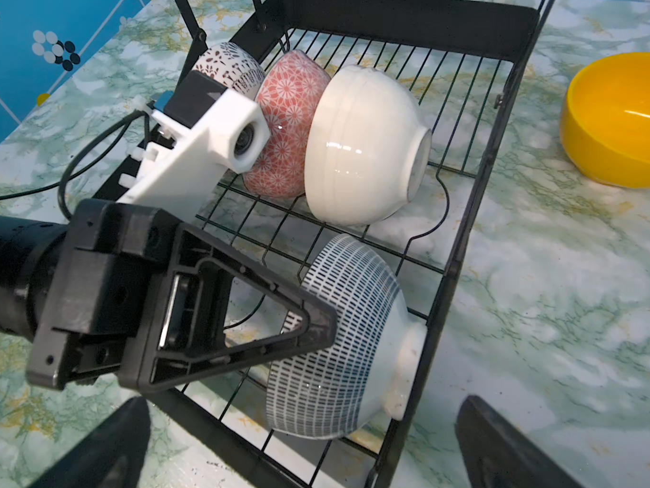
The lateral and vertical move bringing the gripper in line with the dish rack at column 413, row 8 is 122 millimeters right and 135 millimeters up.
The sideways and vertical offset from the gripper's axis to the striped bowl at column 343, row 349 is 22 millimeters right and 24 millimeters down.
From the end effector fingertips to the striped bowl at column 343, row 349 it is 58 millimeters.
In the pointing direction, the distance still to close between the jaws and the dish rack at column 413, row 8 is 339 millimeters.
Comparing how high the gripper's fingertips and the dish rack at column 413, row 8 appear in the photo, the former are lower.
